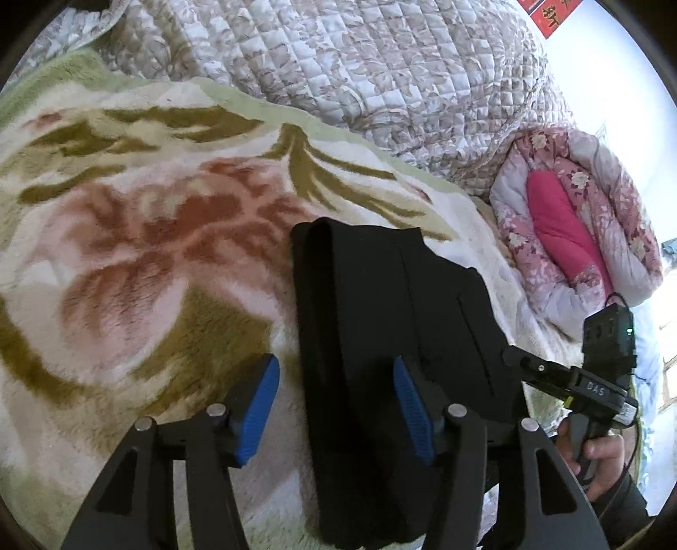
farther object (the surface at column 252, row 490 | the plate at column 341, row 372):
plate not found
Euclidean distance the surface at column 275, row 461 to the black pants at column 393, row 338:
8.6 centimeters
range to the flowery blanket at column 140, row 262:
12.0 centimeters
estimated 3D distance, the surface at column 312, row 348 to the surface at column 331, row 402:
2.9 centimeters
